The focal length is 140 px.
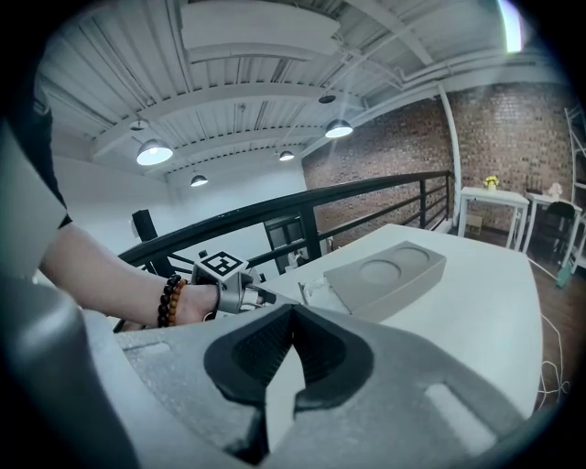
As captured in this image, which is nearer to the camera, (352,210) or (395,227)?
(395,227)

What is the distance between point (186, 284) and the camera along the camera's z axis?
168 mm

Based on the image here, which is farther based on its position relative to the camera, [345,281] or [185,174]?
[185,174]

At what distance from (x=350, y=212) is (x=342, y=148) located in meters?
2.064

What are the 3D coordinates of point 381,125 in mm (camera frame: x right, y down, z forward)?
(2002, -2567, 2372)

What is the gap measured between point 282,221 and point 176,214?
4.446 meters

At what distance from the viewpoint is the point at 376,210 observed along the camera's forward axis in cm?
341.2

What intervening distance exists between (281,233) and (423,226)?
5.857 m

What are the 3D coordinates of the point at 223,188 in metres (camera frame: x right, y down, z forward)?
(-2.730, -1.870, 4.816)

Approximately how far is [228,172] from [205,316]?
228.13 inches

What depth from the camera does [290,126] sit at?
3.608m

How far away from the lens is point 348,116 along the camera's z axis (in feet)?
10.037

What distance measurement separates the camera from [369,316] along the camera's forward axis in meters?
0.181

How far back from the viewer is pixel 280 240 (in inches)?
266.12

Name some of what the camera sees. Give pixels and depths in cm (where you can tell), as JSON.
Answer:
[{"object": "box", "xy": [390, 271], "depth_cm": 22.4}, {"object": "drawer", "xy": [316, 296]}]

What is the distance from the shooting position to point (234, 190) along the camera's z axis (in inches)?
197.36

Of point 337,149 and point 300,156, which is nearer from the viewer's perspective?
point 337,149

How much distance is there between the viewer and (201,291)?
0.545ft
